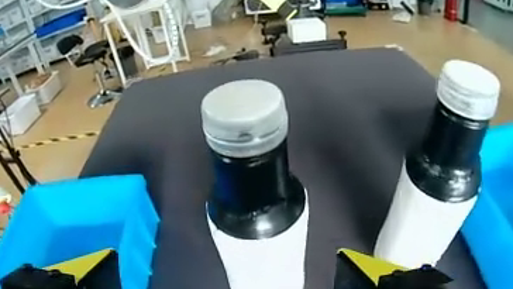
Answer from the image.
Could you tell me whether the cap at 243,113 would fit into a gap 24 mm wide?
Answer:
No.
